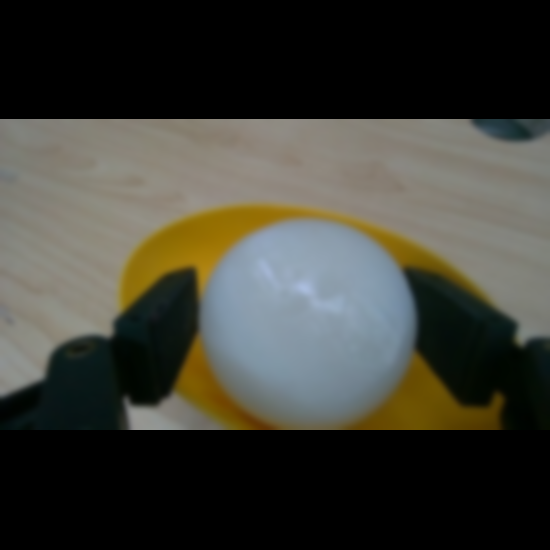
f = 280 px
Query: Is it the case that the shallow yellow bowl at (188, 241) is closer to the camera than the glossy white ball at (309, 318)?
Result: No
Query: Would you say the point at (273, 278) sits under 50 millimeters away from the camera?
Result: No
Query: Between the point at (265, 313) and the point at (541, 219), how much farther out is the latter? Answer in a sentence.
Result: Compared with the point at (265, 313), the point at (541, 219) is farther from the lens by 88 millimeters.
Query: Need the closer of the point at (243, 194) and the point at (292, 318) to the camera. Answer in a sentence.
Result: Comparing the point at (243, 194) and the point at (292, 318), the smaller distance from the camera belongs to the point at (292, 318).
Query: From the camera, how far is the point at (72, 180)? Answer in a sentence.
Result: The distance from the camera to the point at (72, 180) is 209 millimeters.
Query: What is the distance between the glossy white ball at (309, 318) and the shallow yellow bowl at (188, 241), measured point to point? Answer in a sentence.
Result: From the glossy white ball at (309, 318) to the shallow yellow bowl at (188, 241) it is 68 millimeters.
